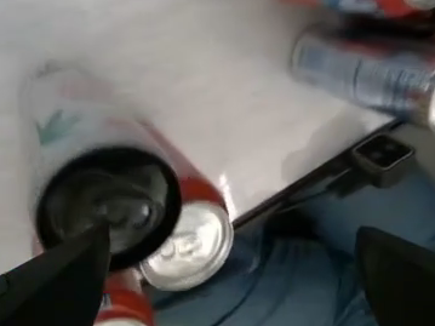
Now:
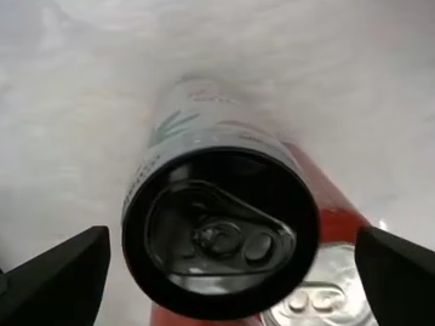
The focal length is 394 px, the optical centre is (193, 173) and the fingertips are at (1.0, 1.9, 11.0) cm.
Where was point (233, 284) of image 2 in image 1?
[123, 243]
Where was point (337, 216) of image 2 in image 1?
[190, 182]
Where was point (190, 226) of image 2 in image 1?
[90, 206]
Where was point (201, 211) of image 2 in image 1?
[97, 194]
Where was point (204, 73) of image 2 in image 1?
[66, 63]
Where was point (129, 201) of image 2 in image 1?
[39, 193]
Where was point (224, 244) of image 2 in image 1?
[116, 215]
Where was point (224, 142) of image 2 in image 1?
[110, 141]
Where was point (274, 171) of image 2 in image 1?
[148, 160]
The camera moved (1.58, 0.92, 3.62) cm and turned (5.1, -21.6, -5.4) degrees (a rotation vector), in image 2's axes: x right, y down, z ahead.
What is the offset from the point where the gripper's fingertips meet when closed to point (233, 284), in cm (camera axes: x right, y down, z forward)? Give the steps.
Same point in image 1: (123, 243)
Lens distortion: small
Corrected for the turn = (123, 243) rotated by (-5.1, 21.6, 5.4) degrees = (265, 280)
Disparity in x = 265 - 233 = 32 px
Pixels from centre = 265 - 193 = 72 px
Depth = (focal length × move right - pixels from centre × move ahead) / disparity = (394 × 1.58 - 72 × 3.62) / 32 = (622.52 - 260.64) / 32 = 361.88 / 32 = 11.3 cm
Right of the camera = (x - centre x) × depth / focal length = (233 - 193) × 11.3 / 394 = 1.1 cm
Down from the camera = (y - centre y) × depth / focal length = (284 - 173) × 11.3 / 394 = 3.2 cm
From the fingertips = (right, down, depth) - fingertips = (1.1, 3.2, 11.3) - (1.0, 1.9, 11.0) = (0.1, 1.3, 0.3) cm
Would the fingertips close on that exact spot? maybe
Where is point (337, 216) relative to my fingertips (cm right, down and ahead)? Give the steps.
Same point in image 1: (190, 182)
Lens distortion: small
Corrected for the turn = (190, 182) rotated by (-5.1, 21.6, 5.4) degrees = (343, 227)
Disparity in y = 227 - 216 = 11 px
Pixels from centre = 227 - 173 = 54 px
Depth = (focal length × move down - pixels from centre × move ahead) / disparity = (394 × 0.92 - 54 × 3.62) / 11 = (362.48 - 195.48) / 11 = 167 / 11 = 15.2 cm
Right of the camera = (x - centre x) × depth / focal length = (337 - 193) × 15.2 / 394 = 5.6 cm
Down from the camera = (y - centre y) × depth / focal length = (216 - 173) × 15.2 / 394 = 1.7 cm
From the fingertips = (right, down, depth) - fingertips = (5.6, 1.7, 15.2) - (1.0, 1.9, 11.0) = (4.6, -0.2, 4.2) cm
Would the fingertips close on that exact spot? no
